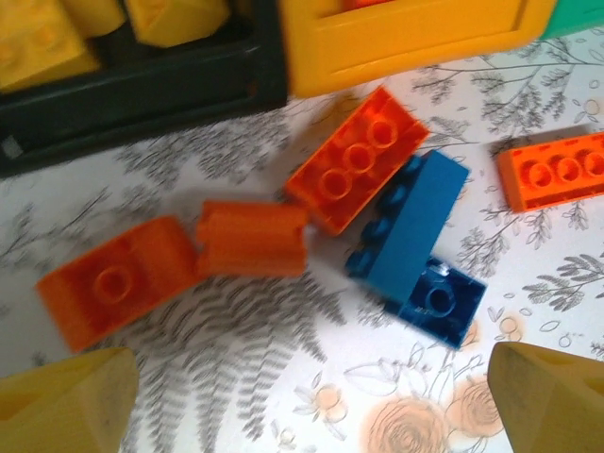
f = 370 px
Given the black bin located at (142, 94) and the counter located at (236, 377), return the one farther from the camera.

counter

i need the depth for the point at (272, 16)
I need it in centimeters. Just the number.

12.6

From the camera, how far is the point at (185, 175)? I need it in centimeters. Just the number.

17.2

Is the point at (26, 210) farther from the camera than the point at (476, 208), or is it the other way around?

point at (476, 208)

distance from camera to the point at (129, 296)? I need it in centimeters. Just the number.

14.5

